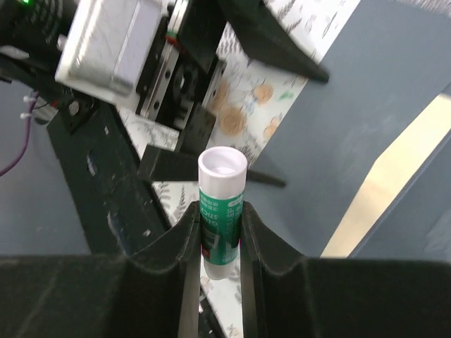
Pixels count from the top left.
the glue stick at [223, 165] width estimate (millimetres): 18
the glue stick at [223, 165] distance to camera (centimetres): 11.3
